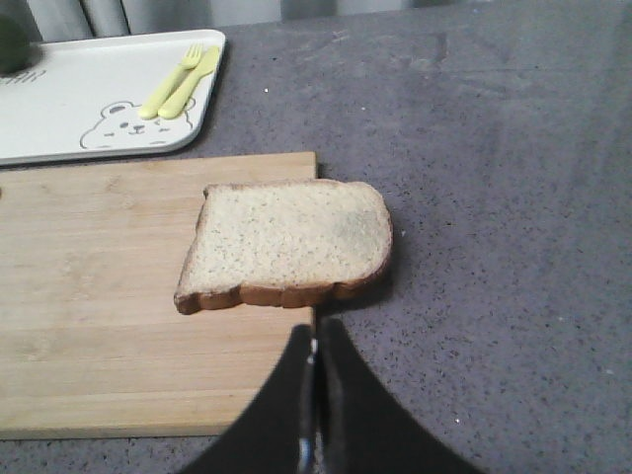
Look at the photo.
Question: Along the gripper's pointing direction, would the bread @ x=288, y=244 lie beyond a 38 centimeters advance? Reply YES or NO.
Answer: NO.

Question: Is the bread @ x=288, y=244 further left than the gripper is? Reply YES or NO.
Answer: YES.

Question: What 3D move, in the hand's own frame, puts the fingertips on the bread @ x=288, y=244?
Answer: 2.1 centimeters to the left / 5.4 centimeters down / 19.9 centimeters forward.

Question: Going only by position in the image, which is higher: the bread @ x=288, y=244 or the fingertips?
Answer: The bread @ x=288, y=244.

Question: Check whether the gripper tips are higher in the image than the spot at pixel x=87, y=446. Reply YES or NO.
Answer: YES.

